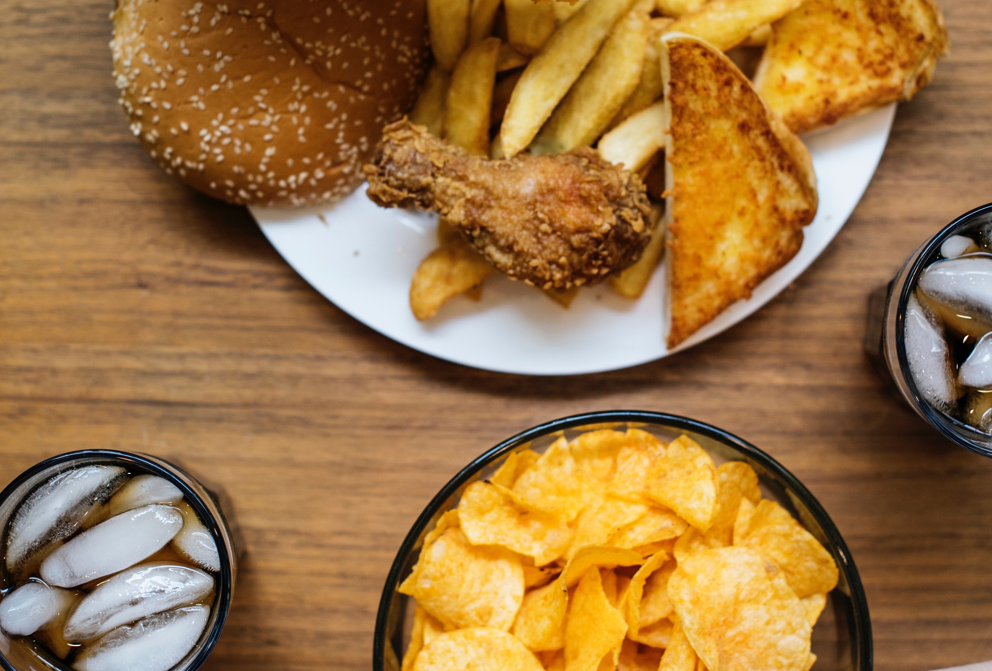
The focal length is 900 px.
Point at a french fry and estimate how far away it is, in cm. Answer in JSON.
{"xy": [598, 88], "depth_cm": 33.3}
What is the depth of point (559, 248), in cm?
32.1
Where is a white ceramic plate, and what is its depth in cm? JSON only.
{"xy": [519, 312], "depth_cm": 36.3}
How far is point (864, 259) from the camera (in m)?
0.369
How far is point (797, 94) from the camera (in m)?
0.342
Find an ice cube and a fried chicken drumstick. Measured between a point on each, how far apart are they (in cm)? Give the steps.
Ice cube: at (137, 598), depth: about 31.2 cm
Fried chicken drumstick: at (519, 204), depth: about 32.1 cm
Difference across the image: about 19.2 cm
Depth difference = 32.1 - 31.2 = 0.9 cm
Distance = sqrt(difference across the image^2 + depth difference^2) = sqrt(19.2^2 + 0.9^2) = 19.2 cm
